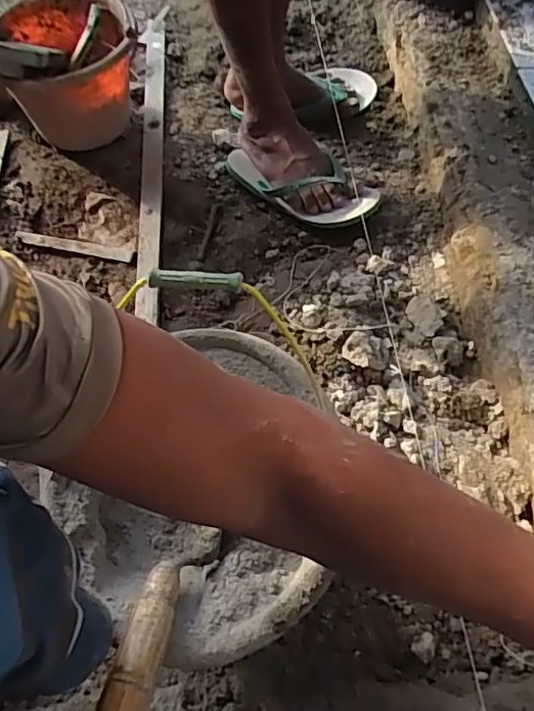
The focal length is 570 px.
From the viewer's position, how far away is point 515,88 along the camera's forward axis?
94.5 cm

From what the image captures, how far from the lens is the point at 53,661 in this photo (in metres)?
0.341

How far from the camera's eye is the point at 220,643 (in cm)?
46.8

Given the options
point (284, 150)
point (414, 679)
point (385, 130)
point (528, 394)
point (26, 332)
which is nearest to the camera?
point (26, 332)

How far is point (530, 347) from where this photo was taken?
72.8cm

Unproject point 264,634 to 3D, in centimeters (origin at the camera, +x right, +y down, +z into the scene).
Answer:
(-0.2, 22.7, 46.9)

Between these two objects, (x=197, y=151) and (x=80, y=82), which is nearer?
(x=80, y=82)

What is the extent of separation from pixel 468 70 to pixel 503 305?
47.7 centimetres

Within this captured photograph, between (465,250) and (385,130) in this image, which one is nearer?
(465,250)

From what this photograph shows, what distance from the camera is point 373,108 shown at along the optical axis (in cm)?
108.6

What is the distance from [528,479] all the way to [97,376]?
0.615m

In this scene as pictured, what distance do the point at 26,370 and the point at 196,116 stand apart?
3.043ft

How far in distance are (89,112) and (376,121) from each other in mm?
517

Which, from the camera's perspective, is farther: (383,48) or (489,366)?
(383,48)

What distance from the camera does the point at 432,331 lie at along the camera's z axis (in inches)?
32.86

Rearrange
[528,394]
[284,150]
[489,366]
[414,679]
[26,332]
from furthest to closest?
[284,150] > [489,366] > [528,394] > [414,679] > [26,332]

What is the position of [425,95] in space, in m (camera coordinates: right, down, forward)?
(0.274, -0.452, 0.993)

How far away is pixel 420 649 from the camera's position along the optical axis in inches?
24.67

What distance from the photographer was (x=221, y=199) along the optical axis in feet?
3.181

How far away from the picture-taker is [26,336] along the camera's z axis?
0.846 ft

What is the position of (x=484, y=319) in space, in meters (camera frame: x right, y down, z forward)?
(0.304, -0.051, 0.805)

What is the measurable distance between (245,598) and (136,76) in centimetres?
101.0

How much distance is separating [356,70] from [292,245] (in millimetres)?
436
